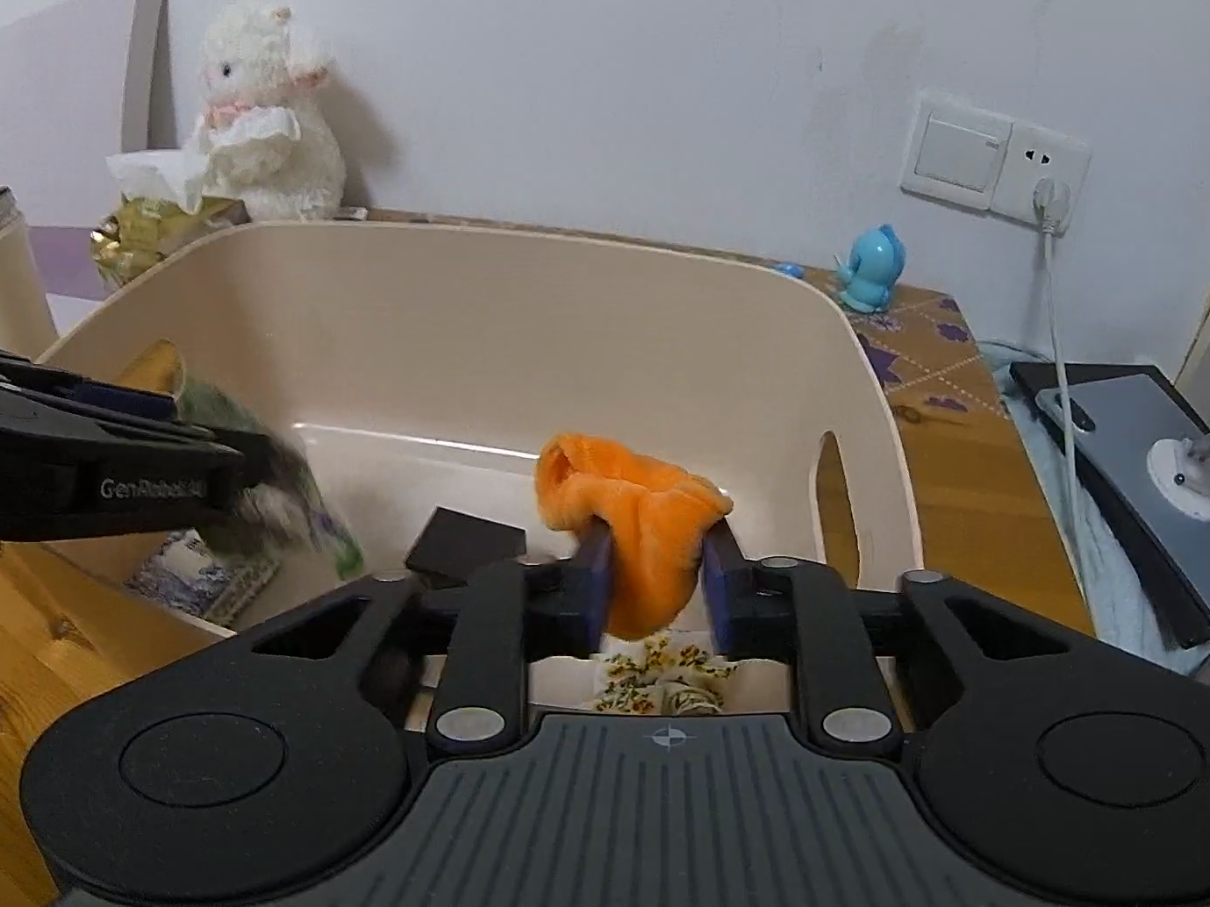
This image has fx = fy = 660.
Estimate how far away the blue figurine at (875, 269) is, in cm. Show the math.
Actual span ~ 4.3 cm
Opposite edges: (848, 258), (897, 278)
Span in pixels = sqrt((897 - 848)**2 + (278 - 258)**2) = 53 px
Distance from the camera = focal length * actual span / span in pixels = 660 * 4.3 / 53 = 53.5 cm
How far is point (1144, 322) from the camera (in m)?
0.568
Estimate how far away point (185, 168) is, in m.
0.399
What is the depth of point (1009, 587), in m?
0.293
